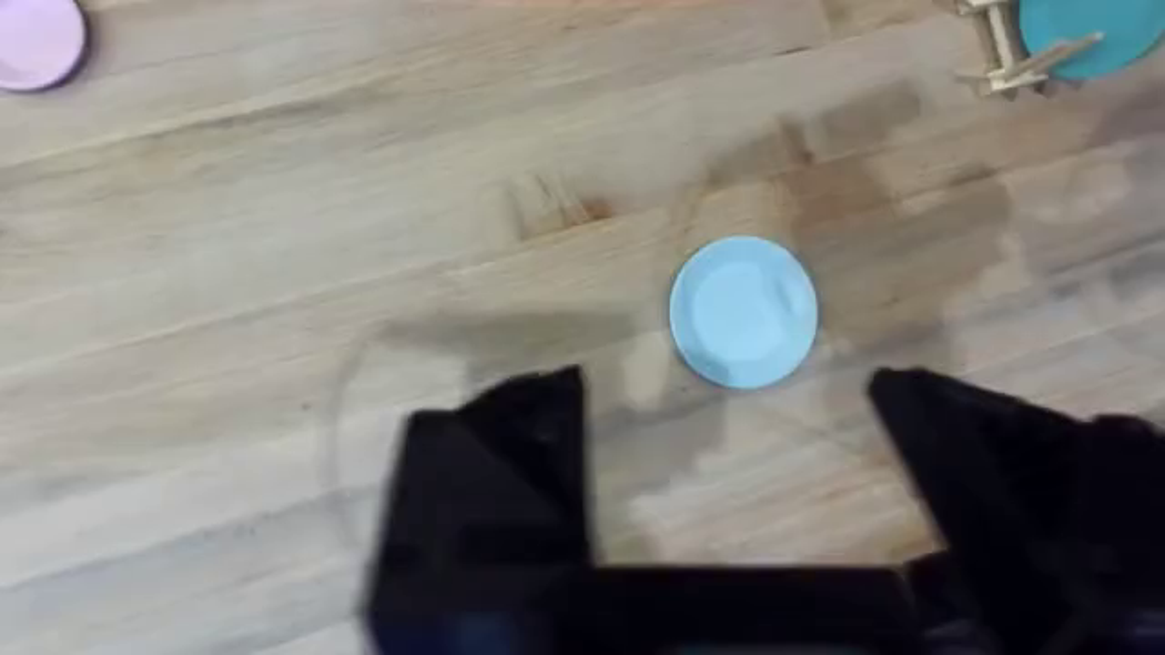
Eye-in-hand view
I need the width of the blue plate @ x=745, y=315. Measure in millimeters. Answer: ~115 mm.
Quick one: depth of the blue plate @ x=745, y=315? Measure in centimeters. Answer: ~50.1 cm.
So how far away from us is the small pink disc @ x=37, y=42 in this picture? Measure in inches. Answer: ~17.8 in.
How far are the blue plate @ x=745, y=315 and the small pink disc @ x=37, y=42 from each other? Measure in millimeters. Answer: ~531 mm.
